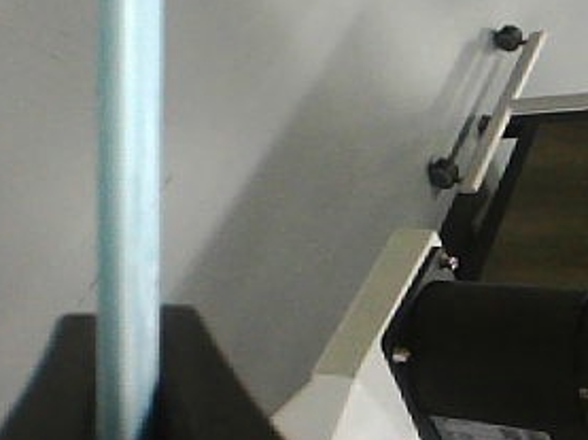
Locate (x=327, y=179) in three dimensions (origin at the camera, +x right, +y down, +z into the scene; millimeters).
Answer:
(61, -73, 1947)

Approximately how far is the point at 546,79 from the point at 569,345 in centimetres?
237.3

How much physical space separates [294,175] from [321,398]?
1.383 m

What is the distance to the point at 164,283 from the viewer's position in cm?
159.9

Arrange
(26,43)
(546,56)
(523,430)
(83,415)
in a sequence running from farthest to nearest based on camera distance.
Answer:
(546,56)
(26,43)
(523,430)
(83,415)

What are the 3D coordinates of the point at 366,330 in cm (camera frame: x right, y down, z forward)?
(3.3, 5.1, 51.1)

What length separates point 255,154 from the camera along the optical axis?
1767 mm

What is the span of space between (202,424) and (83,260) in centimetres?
137.3

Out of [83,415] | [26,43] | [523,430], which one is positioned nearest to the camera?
[83,415]

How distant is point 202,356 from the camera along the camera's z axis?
4.11 inches

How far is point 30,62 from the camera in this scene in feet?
4.394

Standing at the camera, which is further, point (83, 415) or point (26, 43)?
point (26, 43)

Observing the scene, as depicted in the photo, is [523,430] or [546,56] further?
[546,56]

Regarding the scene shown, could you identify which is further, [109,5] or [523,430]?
[523,430]

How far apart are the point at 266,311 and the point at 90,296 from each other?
41.1 centimetres

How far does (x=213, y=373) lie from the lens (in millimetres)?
101

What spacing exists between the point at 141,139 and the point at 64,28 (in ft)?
4.437

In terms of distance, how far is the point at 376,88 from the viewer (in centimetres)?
210.3

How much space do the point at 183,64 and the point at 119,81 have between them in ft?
5.065

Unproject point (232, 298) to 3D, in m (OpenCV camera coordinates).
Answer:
(-0.099, 0.127, 1.709)

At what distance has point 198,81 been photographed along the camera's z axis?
1.647m

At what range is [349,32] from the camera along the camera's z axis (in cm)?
202.6

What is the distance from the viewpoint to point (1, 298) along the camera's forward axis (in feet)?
4.296
